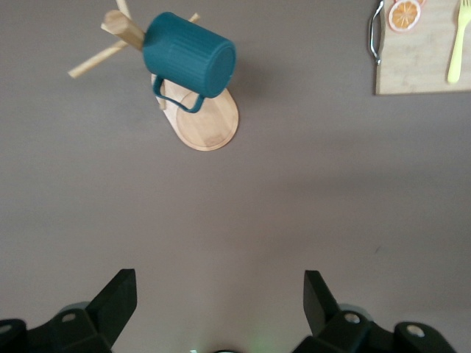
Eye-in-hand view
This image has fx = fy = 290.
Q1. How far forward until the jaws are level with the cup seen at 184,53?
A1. 19.8 cm.

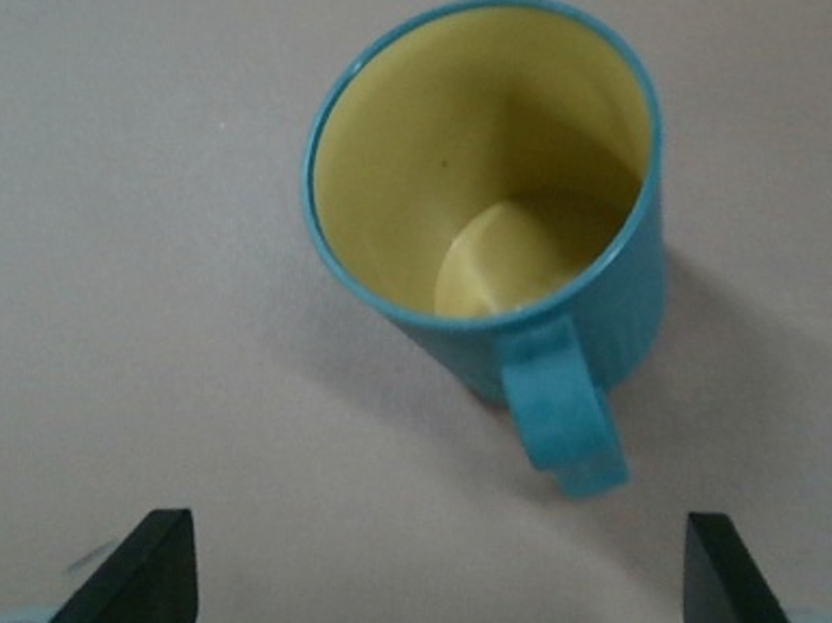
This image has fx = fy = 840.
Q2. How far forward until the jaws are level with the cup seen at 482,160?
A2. 9.4 cm.

